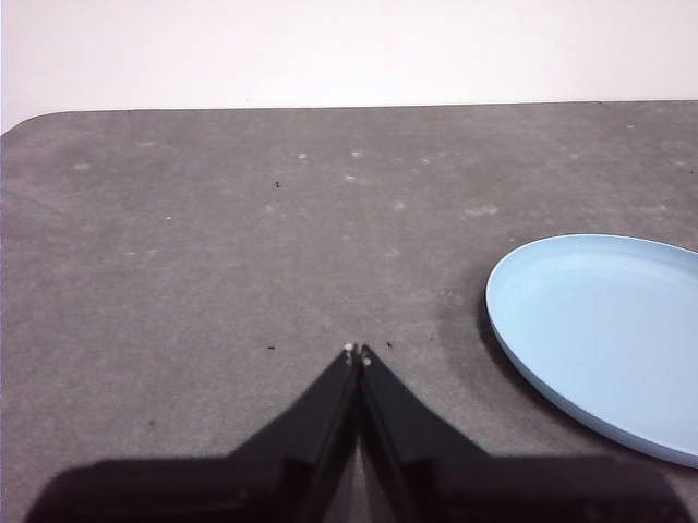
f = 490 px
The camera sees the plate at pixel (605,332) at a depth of 0.319 meters.
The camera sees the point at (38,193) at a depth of 0.476 meters.
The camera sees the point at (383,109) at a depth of 0.738 meters.
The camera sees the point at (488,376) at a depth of 0.288 meters.
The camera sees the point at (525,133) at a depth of 0.660 meters.
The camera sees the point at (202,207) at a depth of 0.460 meters.
